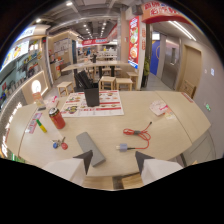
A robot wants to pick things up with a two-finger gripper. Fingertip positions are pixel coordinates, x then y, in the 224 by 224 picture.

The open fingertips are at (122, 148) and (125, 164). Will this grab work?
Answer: No

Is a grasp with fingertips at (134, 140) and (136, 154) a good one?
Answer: No

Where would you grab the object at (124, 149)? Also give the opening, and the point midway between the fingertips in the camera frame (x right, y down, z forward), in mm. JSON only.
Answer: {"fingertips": [[124, 140], [126, 155]], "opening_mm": 72, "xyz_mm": [57, 151, 346]}

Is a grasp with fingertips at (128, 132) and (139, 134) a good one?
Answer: No

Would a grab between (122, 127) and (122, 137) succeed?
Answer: No

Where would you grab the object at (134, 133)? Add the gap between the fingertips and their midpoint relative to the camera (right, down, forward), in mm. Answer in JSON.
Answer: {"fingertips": [[133, 128], [134, 138]], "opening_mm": 55, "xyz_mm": [106, 100, 403]}

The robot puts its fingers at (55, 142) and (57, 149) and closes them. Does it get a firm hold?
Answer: Yes

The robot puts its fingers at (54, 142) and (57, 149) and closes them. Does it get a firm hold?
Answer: Yes

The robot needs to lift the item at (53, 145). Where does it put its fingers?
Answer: [[54, 142], [57, 149]]

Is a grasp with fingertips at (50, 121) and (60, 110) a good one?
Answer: Yes

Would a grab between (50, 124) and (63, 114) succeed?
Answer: No

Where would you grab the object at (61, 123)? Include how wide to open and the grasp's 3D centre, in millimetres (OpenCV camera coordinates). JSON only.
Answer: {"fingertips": [[48, 119], [61, 111]], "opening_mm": 86, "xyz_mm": [-290, 13, 378]}

